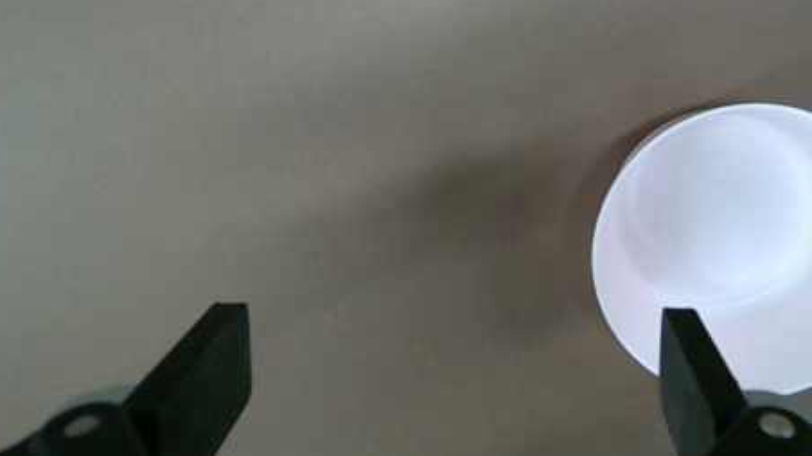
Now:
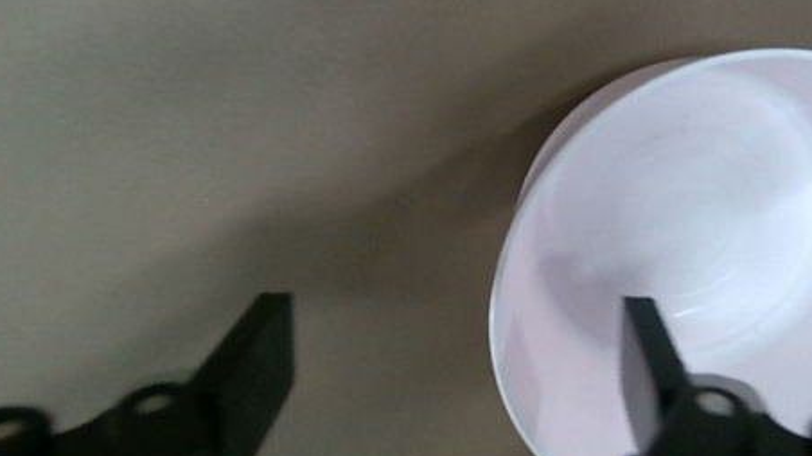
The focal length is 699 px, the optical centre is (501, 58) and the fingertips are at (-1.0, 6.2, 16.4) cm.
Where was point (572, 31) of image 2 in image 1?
[657, 83]
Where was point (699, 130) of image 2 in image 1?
[732, 153]
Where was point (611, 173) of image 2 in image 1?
[673, 176]
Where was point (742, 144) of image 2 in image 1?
[759, 165]
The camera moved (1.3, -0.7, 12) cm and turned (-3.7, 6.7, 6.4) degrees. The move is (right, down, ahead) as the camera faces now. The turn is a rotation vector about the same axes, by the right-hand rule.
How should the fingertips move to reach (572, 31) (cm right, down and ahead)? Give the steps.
Match in image 1: (657, 83)
Lens distortion: small
Without the rotation = (657, 83) rotated by (3.7, -6.7, -6.4) degrees = (572, 25)
Disparity in y = 25 - 31 = -6 px, too small to triangulate
Estimated depth ≈ 18.3 cm
Right of the camera = (x - centre x) · depth / focal length = (572 - 501) · 18.3 / 699 = 1.9 cm
Down from the camera = (y - centre y) · depth / focal length = (31 - 58) · 18.3 / 699 = -0.7 cm
From the fingertips = (right, down, depth) - fingertips = (1.9, -0.7, 18.3) - (-1.0, 6.2, 16.4) = (2.9, -6.9, 1.9) cm
Between the fingers? no
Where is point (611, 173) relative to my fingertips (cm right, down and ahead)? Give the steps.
Match in image 1: (673, 176)
Lens distortion: small
Without the rotation = (673, 176) rotated by (3.7, -6.7, -6.4) degrees = (597, 113)
Disparity in y = 113 - 173 = -60 px
Pixels from centre = 113 - 58 = 55 px
Depth = (focal length · move down - pixels from centre · move ahead) / disparity = (699 · (-0.7) - 55 · 12) / (-60) = (-489.3 - 660) / (-60) = -1149.3 / (-60) = 19.2 cm
Right of the camera = (x - centre x) · depth / focal length = (611 - 501) · 19.2 / 699 = 3.0 cm
Down from the camera = (y - centre y) · depth / focal length = (173 - 58) · 19.2 / 699 = 3.2 cm
From the fingertips = (right, down, depth) - fingertips = (3.0, 3.2, 19.2) - (-1.0, 6.2, 16.4) = (4.0, -3.0, 2.8) cm
Between the fingers? no
